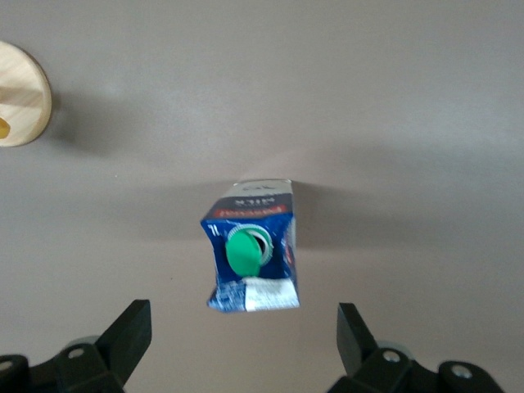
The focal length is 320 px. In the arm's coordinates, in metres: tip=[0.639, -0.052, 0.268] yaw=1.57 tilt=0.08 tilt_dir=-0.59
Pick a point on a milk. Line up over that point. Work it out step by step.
Milk: at (250, 255)
Spot straight below the gripper: (253, 275)
Offset right in the picture ~ -0.002 m
Offset up in the picture ~ 0.014 m
Picture right, in the arm's axes = (cos(yaw), sin(yaw)) = (cos(1.57), sin(1.57)) = (0.001, 1.000)
Picture up, in the arm's axes = (-sin(yaw), cos(yaw)) = (-1.000, 0.001)
Move = offset right * picture right + offset up * picture up = -0.002 * (0.001, 1.000) + 0.014 * (-1.000, 0.001) = (-0.014, -0.002) m
New position = tip + move = (0.639, -0.052) + (-0.014, -0.002) = (0.625, -0.054) m
Distance to move = sqrt((-0.014)**2 + (-0.002)**2) = 0.014 m
Lined up before the move (within 0.02 m)? 0.014 < 0.02, so yes
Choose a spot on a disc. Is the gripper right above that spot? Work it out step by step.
Disc: at (20, 106)
Spot straight below the gripper: (253, 275)
Offset right in the picture ~ -0.298 m
Offset up in the picture ~ 0.146 m
Picture right, in the arm's axes = (cos(yaw), sin(yaw)) = (cos(1.57), sin(1.57)) = (0.001, 1.000)
Picture up, in the arm's axes = (-sin(yaw), cos(yaw)) = (-1.000, 0.001)
Move = offset right * picture right + offset up * picture up = -0.298 * (0.001, 1.000) + 0.146 * (-1.000, 0.001) = (-0.146, -0.298) m
New position = tip + move = (0.639, -0.052) + (-0.146, -0.298) = (0.493, -0.350) m
Distance to move = sqrt((-0.146)**2 + (-0.298)**2) = 0.332 m
Lined up (within 0.02 m)? 0.332 >= 0.02, so no
